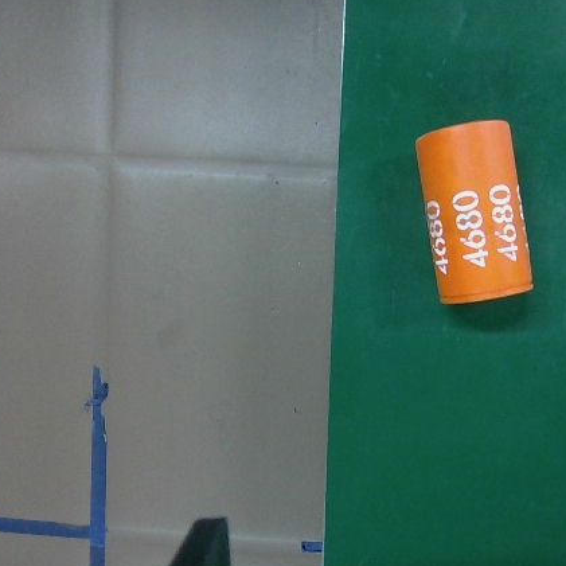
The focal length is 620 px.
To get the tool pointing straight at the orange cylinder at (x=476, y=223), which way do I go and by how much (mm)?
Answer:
The offset is 37 mm right and 84 mm up.
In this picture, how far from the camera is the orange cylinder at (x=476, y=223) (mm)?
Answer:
I'd estimate 291 mm.
